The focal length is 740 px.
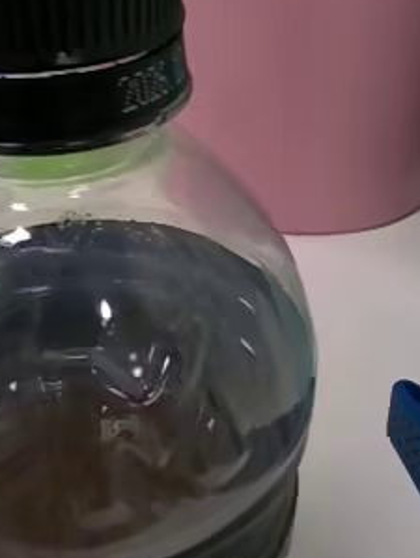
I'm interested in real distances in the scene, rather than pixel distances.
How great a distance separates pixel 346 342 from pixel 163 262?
20.8 centimetres

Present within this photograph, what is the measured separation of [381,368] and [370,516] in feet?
0.201

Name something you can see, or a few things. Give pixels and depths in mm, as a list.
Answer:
- bottle (73, 348): 81 mm

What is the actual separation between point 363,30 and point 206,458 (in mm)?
226

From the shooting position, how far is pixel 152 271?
0.276 ft

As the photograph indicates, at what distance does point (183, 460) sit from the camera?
0.085 metres

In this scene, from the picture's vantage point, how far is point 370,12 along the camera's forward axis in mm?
269

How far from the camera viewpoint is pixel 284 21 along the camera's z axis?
0.272 m

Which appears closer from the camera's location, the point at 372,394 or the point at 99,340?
the point at 99,340

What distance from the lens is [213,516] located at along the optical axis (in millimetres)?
88

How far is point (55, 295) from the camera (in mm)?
81

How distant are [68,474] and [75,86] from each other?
42 mm

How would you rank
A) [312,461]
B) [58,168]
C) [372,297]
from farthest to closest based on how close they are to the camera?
[372,297]
[312,461]
[58,168]

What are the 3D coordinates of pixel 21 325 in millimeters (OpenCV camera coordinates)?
(-21, 5, 80)

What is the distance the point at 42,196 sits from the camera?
0.080m

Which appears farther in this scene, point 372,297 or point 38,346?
point 372,297

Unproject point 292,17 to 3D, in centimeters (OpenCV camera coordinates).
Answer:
(3.1, -9.7, 27.0)

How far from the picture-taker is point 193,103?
0.314 m
